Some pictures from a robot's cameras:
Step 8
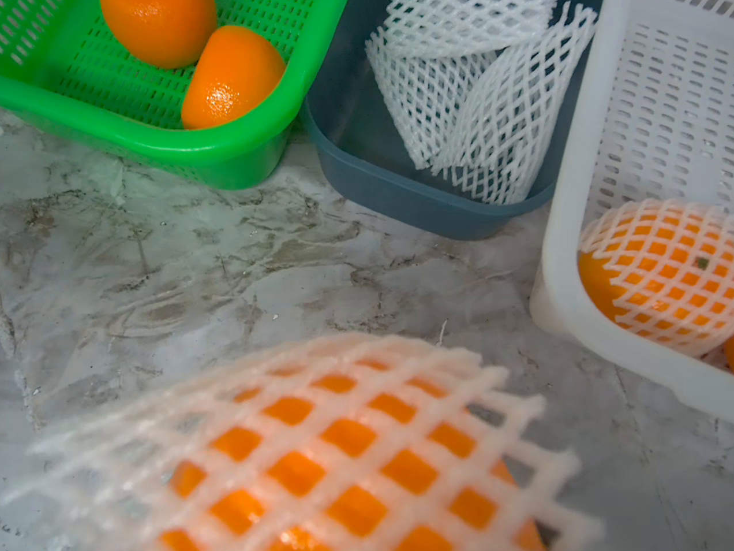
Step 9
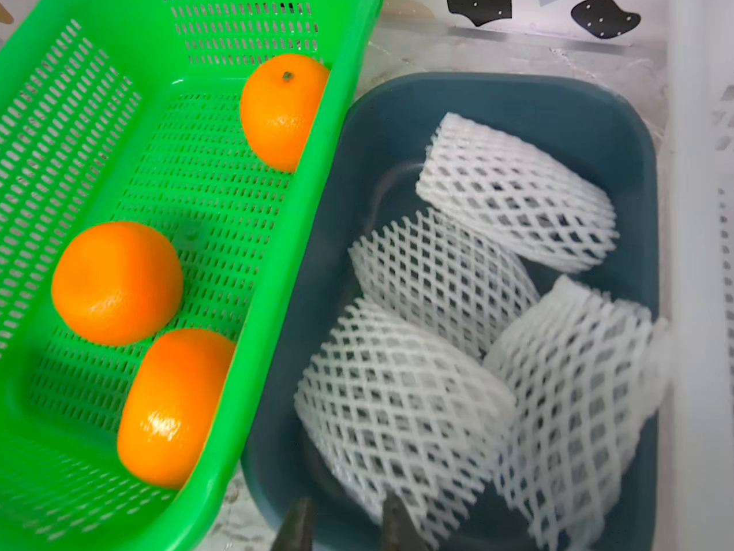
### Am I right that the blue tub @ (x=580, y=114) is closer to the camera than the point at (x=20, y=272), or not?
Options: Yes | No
Yes

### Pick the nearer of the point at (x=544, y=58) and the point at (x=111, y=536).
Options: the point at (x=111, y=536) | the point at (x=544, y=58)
the point at (x=111, y=536)

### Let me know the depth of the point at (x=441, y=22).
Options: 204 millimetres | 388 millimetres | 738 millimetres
388 millimetres

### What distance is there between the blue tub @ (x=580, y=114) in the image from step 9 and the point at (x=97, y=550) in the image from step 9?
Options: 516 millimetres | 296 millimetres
296 millimetres

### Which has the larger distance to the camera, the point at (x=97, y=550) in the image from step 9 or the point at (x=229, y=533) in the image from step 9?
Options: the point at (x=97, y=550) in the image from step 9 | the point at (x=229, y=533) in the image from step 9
the point at (x=229, y=533) in the image from step 9

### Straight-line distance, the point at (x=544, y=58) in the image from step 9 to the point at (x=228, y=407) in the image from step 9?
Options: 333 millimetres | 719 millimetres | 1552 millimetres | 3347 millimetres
333 millimetres

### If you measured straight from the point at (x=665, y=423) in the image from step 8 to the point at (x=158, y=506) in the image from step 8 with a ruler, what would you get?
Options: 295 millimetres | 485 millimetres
295 millimetres

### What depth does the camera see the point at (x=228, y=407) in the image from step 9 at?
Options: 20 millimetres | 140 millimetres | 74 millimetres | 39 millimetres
140 millimetres

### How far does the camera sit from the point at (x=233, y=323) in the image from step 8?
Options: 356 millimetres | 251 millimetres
251 millimetres

